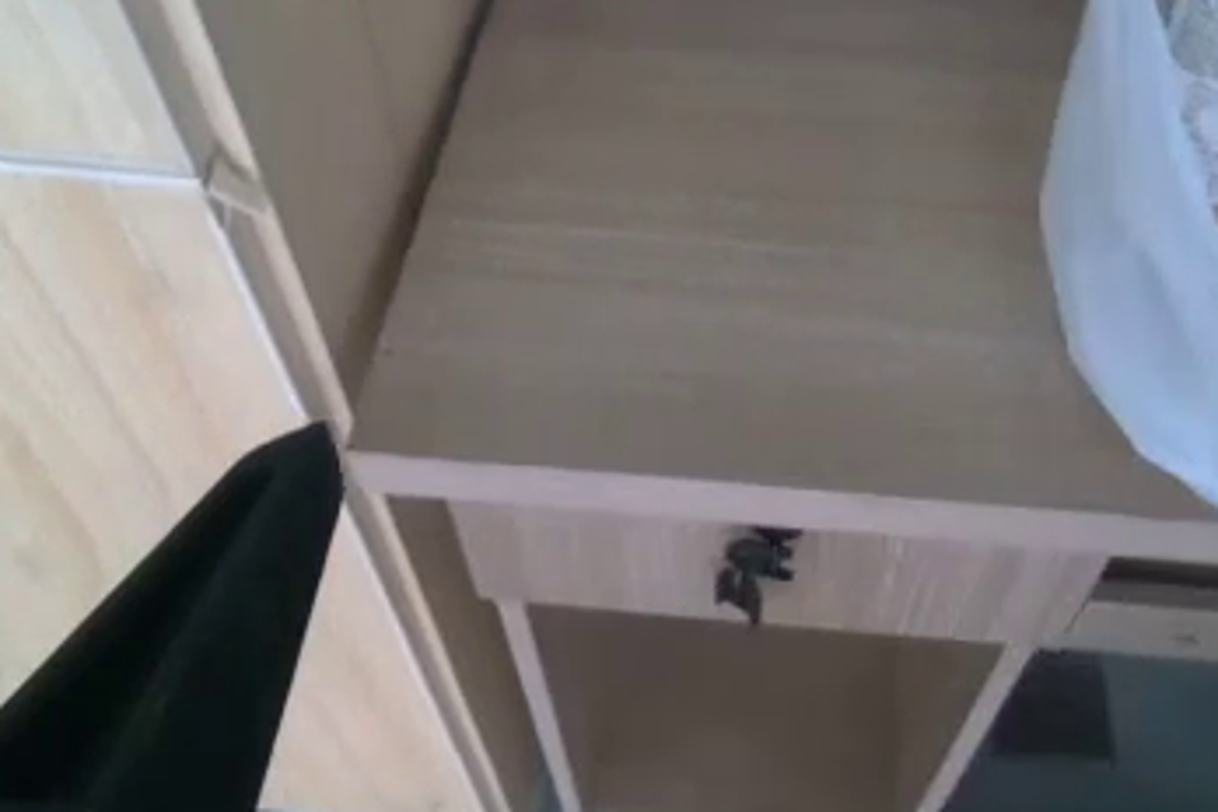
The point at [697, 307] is 0.0 in above the tabletop.
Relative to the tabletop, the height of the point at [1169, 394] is 2.2 in.
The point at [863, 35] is 0.0 in above the tabletop.
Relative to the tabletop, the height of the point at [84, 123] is 5.1 in.
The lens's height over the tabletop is 15.1 in.
